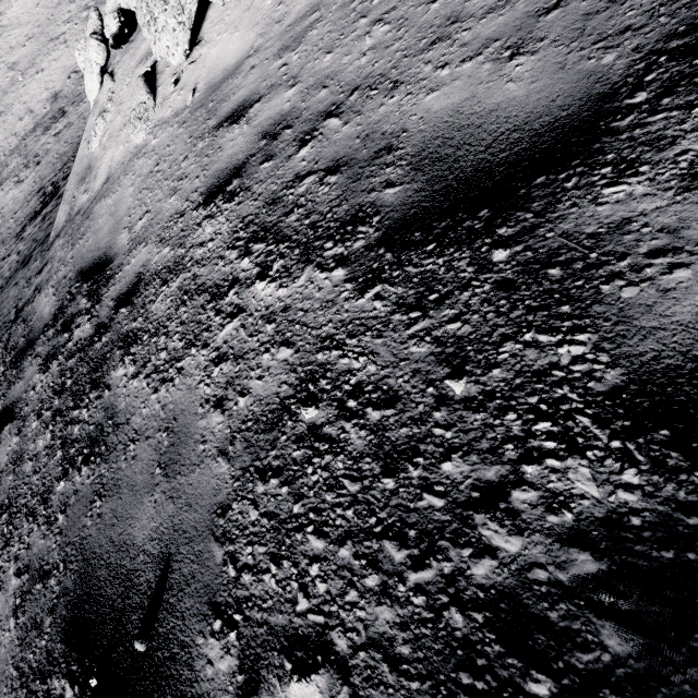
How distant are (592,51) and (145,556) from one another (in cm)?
297

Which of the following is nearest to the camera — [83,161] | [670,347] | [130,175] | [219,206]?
[670,347]

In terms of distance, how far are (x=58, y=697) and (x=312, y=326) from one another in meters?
2.09

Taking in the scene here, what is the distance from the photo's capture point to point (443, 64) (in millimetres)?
1912

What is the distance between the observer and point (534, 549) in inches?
34.8

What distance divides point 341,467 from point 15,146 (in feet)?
188

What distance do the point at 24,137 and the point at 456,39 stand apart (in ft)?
181

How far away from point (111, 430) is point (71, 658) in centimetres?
120

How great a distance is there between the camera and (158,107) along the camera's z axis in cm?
486

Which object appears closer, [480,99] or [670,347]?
[670,347]

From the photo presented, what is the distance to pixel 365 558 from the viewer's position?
1.11m

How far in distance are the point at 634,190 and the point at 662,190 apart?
7 cm

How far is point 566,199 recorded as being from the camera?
4.00 ft

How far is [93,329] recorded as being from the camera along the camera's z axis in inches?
133

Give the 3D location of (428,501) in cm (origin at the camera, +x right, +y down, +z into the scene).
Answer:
(24, 47, 107)

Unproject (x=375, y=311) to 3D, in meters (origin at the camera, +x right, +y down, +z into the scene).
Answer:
(0.11, -0.16, 1.46)

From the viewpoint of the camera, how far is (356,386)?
1.37 meters

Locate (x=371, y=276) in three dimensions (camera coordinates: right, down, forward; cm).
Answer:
(10, -32, 156)

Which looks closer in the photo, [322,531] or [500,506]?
[500,506]

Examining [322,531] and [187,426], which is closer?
[322,531]

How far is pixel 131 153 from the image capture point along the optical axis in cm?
530

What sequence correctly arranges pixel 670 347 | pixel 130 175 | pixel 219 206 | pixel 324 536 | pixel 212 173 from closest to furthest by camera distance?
pixel 670 347
pixel 324 536
pixel 219 206
pixel 212 173
pixel 130 175

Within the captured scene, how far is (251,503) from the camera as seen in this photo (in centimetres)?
145
